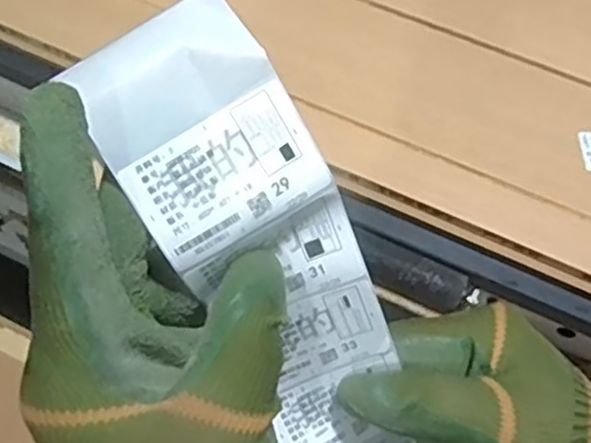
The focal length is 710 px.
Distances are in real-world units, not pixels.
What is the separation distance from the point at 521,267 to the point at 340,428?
620 mm

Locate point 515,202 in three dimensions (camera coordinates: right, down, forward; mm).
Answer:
(277, -24, 890)

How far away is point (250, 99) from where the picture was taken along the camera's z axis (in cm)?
23.2

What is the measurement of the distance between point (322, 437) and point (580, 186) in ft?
2.34

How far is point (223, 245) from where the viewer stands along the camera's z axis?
0.24 metres

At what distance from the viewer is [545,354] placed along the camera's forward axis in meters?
0.30

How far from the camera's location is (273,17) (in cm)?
107.2

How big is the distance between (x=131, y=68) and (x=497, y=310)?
18.2 cm

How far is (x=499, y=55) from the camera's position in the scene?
101.5cm

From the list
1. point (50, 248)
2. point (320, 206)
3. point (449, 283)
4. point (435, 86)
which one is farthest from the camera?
point (435, 86)

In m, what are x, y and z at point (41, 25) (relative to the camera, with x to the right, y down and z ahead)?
(-0.362, -0.279, 1.028)

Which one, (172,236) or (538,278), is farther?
(538,278)

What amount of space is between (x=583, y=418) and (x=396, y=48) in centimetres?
80.5

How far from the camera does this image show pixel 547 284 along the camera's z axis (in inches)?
33.99

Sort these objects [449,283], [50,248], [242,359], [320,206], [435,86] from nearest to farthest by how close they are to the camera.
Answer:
[50,248]
[242,359]
[320,206]
[449,283]
[435,86]

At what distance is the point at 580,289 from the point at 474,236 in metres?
0.14

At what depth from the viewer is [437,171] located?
91.6cm

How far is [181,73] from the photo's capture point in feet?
0.74

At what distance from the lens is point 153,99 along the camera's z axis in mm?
225

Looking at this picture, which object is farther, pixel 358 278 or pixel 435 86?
pixel 435 86

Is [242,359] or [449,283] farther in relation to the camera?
[449,283]

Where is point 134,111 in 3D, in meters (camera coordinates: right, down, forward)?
(-0.050, -0.034, 0.223)
